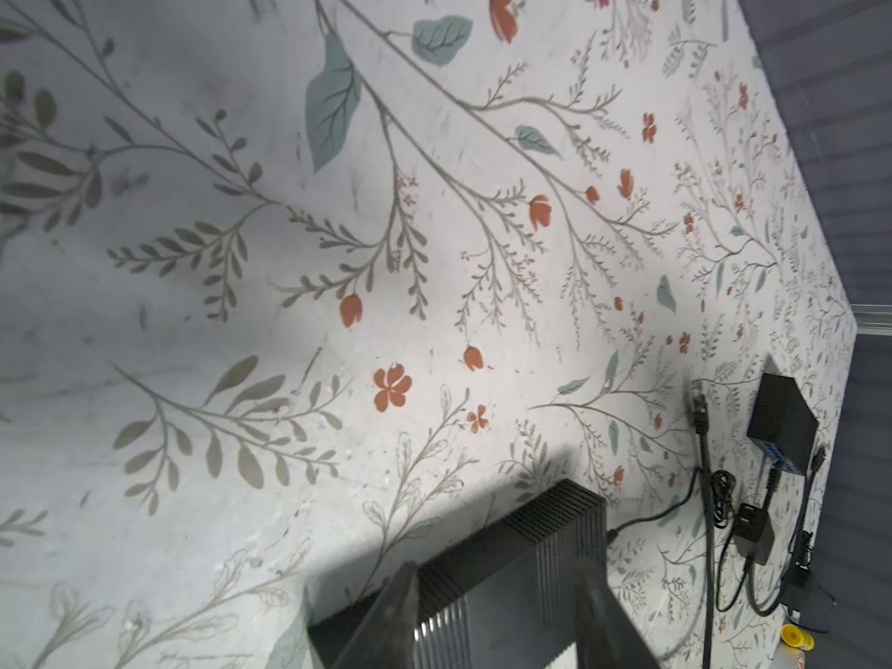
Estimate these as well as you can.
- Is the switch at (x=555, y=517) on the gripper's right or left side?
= right
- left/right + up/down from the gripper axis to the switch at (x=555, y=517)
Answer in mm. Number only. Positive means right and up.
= (31, -65)
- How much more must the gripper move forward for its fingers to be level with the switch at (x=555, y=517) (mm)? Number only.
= 79
